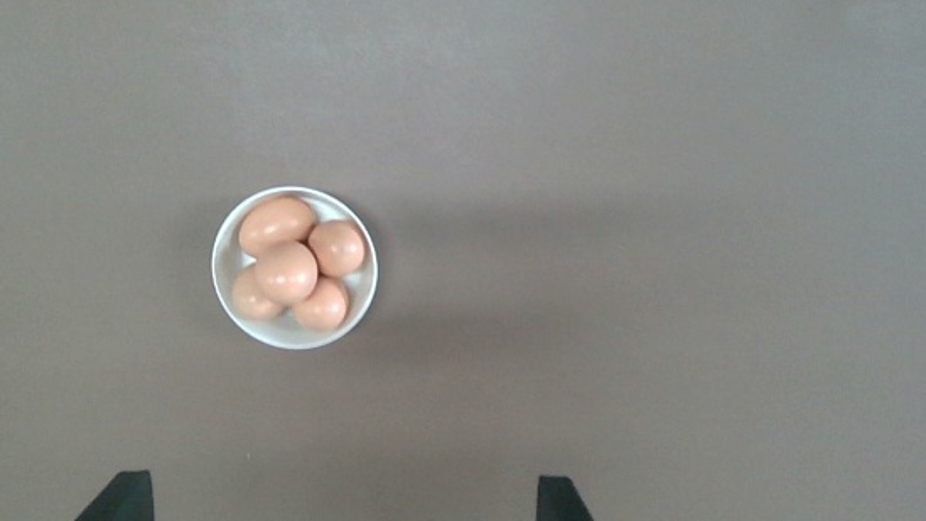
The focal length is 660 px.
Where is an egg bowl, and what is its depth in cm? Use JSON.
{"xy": [280, 331], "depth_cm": 48.7}
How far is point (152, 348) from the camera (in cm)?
52.9
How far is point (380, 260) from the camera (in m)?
0.513
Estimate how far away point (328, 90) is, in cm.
49.0
